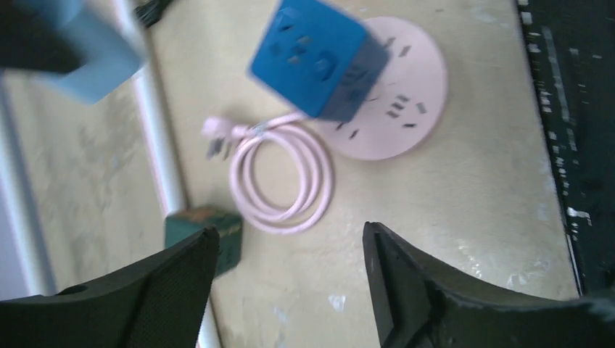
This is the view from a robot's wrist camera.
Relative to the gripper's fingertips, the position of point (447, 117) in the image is higher.
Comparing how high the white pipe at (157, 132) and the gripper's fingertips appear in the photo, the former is higher.
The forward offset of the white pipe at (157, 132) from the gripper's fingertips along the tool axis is 7.2 inches.
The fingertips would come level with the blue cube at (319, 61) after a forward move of 3.3 inches.
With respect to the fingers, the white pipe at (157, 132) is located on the left.
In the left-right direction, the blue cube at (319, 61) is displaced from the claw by 0.5 inches to the right.
